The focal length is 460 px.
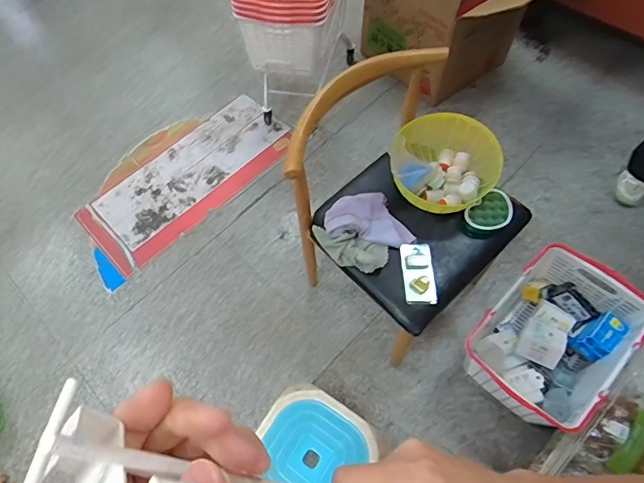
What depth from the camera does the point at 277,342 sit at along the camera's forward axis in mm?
1414

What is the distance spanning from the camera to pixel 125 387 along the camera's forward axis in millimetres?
1377

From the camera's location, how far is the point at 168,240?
1.63 metres

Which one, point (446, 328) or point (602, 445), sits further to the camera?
point (446, 328)

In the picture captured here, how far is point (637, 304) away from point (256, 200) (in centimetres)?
119.2

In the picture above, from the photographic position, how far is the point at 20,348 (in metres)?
1.44

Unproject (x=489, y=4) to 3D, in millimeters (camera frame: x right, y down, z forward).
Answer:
(505, -722, 1441)

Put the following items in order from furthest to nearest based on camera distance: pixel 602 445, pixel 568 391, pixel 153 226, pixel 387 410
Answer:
pixel 153 226, pixel 387 410, pixel 568 391, pixel 602 445

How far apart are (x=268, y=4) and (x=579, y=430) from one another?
139.7 centimetres

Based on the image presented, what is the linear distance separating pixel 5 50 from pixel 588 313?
2661 mm

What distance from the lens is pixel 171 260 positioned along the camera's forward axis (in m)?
1.57

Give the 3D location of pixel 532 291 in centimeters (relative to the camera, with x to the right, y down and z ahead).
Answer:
(60.0, 14.4, 136.7)

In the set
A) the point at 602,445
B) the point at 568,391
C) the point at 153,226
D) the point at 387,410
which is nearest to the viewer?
the point at 602,445

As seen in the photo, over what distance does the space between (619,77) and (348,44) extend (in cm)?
99.8

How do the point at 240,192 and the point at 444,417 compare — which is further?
the point at 240,192

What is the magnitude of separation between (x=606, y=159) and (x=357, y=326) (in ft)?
3.33

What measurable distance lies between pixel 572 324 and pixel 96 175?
1.67 metres

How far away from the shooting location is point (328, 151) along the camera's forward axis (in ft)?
5.92

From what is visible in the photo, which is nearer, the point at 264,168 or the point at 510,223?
the point at 510,223

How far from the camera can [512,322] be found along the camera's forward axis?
139.7 centimetres

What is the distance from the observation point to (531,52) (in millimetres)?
1910

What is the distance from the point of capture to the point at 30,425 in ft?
4.23

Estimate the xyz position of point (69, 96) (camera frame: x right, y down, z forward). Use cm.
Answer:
(-114.5, -65.8, 199.5)
